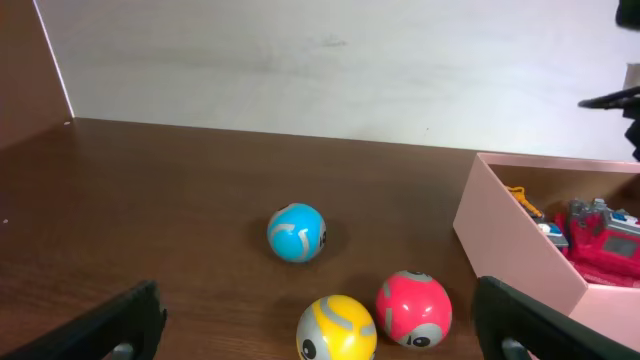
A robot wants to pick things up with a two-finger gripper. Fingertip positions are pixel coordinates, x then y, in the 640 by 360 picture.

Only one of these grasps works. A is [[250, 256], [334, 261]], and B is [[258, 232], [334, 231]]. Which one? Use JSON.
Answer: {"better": "B", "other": "slips"}

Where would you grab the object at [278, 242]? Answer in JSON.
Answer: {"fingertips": [[257, 247], [334, 231]]}

